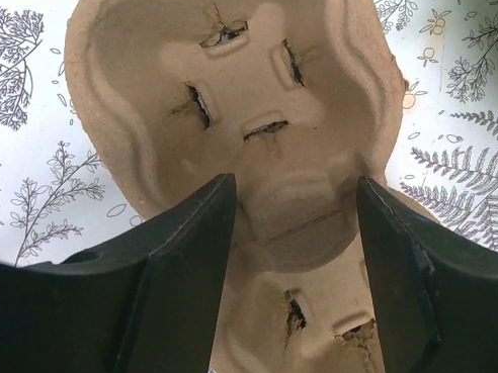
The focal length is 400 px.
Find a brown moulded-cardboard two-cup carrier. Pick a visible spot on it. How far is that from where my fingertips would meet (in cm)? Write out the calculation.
Where the fingertips would meet: at (296, 186), depth ≈ 14.9 cm
Brown moulded-cardboard two-cup carrier: at (228, 49), depth ≈ 16.4 cm
Forward = object depth - fingertip depth = 16.4 - 14.9 = 1.5 cm
Right of the fingertips ≈ -2.8 cm
Down from the fingertips ≈ -5.5 cm
Distance = sqrt(forward^2 + right^2 + down^2) = sqrt(1.5^2 + (-2.8)^2 + (-5.5)^2) = 6.4 cm
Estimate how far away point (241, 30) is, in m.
0.165
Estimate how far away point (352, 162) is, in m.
0.144
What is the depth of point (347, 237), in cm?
14.7
